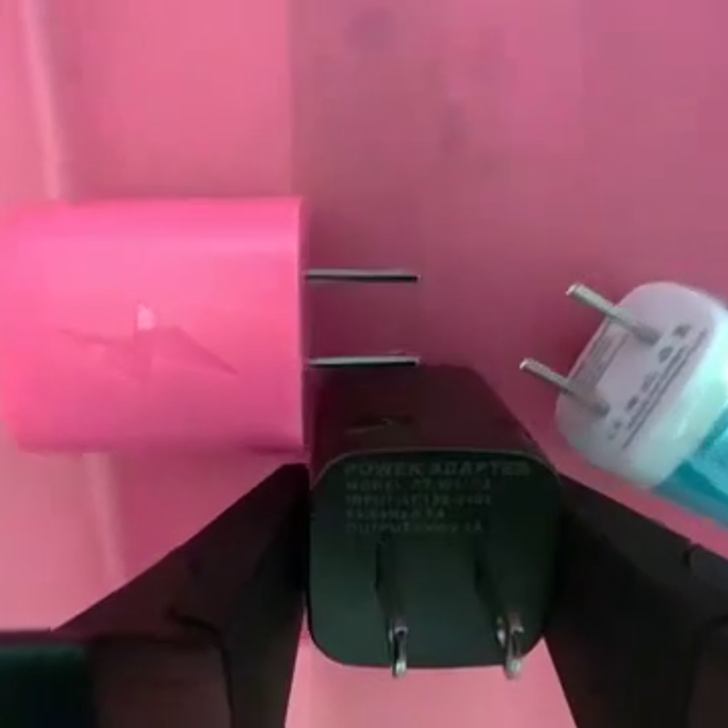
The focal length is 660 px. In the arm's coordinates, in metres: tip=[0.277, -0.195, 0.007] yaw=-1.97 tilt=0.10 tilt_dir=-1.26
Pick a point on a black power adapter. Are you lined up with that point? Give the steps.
Black power adapter: at (431, 514)
Where the gripper would land: (407, 485)
Error right in the image ≈ -0.002 m
Error up in the image ≈ 0.009 m (as if seen from straight overhead; perspective puts the point's pixel below the landing spot)
Image right, in the arm's axes = (cos(yaw), sin(yaw)) = (cos(-1.97), sin(-1.97)) = (-0.389, -0.921)
Image up, in the arm's axes = (-sin(yaw), cos(yaw)) = (0.921, -0.389)
Move = error right * image right + error up * image up = -0.002 * (-0.389, -0.921) + 0.009 * (0.921, -0.389) = (0.009, -0.002) m
New position = tip + move = (0.277, -0.195) + (0.009, -0.002) = (0.286, -0.197) m
Distance to move = sqrt(0.009^2 + (-0.002)^2) = 0.009 m
Lined up (within 0.02 m)? 0.009 < 0.02, so yes
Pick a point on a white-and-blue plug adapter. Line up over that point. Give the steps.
White-and-blue plug adapter: at (724, 413)
Where the gripper would land: (407, 485)
Error right in the image ≈ 0.040 m
Error up in the image ≈ 0.019 m
Image right, in the arm's axes = (cos(yaw), sin(yaw)) = (cos(-1.97), sin(-1.97)) = (-0.389, -0.921)
Image up, in the arm's axes = (-sin(yaw), cos(yaw)) = (0.921, -0.389)
Move = error right * image right + error up * image up = 0.040 * (-0.389, -0.921) + 0.019 * (0.921, -0.389) = (0.002, -0.044) m
New position = tip + move = (0.277, -0.195) + (0.002, -0.044) = (0.279, -0.239) m
Distance to move = sqrt(0.002^2 + (-0.044)^2) = 0.044 m
Lined up to begin with (within 0.02 m)? 0.044 >= 0.02, so no
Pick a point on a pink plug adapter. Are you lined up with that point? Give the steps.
Pink plug adapter: at (144, 322)
Where the gripper would land: (407, 485)
Error right in the image ≈ -0.036 m
Error up in the image ≈ 0.032 m
Image right, in the arm's axes = (cos(yaw), sin(yaw)) = (cos(-1.97), sin(-1.97)) = (-0.389, -0.921)
Image up, in the arm's axes = (-sin(yaw), cos(yaw)) = (0.921, -0.389)
Move = error right * image right + error up * image up = -0.036 * (-0.389, -0.921) + 0.032 * (0.921, -0.389) = (0.043, 0.021) m
New position = tip + move = (0.277, -0.195) + (0.043, 0.021) = (0.320, -0.174) m
Distance to move = sqrt(0.043^2 + 0.021^2) = 0.048 m
Lined up (within 0.02 m)? 0.048 >= 0.02, so no
